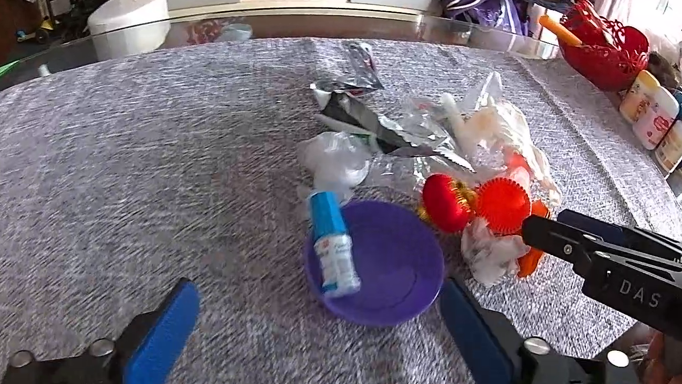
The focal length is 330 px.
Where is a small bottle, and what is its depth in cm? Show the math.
Pixel: (334, 246)
Edge pixels: (324, 191), (342, 295)
Size in the image = √((342 − 324)² + (295 − 191)²) = 106 px
True size ≈ 5.7 cm
Distance = focal length × true size ÷ size in the image = 330 × 5.7 ÷ 106 = 17.7 cm
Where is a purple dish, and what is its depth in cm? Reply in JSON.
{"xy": [398, 260], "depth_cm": 18.4}
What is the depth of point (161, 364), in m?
0.076
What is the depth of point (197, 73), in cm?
30.0
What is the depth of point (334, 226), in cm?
16.9
